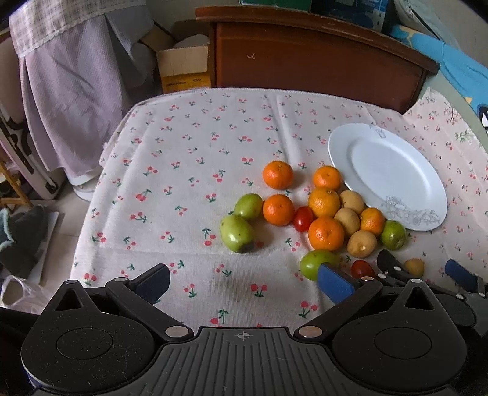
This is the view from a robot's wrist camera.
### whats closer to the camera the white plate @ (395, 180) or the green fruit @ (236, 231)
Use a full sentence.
Of the green fruit @ (236, 231) and the white plate @ (395, 180), the one nearer the lens is the green fruit.

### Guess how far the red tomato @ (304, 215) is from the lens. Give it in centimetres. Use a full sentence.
The red tomato @ (304, 215) sits 20.6 cm from the camera.

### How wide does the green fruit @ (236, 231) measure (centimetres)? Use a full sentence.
Width-wise, the green fruit @ (236, 231) comes in at 2.8 cm.

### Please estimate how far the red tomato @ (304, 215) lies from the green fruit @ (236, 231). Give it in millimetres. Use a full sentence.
Measured point to point, the red tomato @ (304, 215) and the green fruit @ (236, 231) are 67 mm apart.

